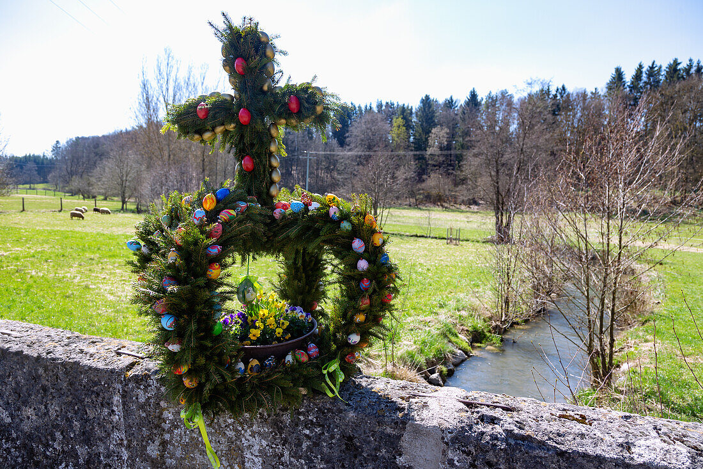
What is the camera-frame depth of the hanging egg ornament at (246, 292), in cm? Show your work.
Edge pixels: (246, 277), (246, 304)
Actual size across the line of sight ~ 16.3 cm
Apparent size = 304 - 277 = 27 px
Focal length ~ 390 px
Depth = focal length * actual size / apparent size = 390 * 16.3 / 27 = 235.4 cm
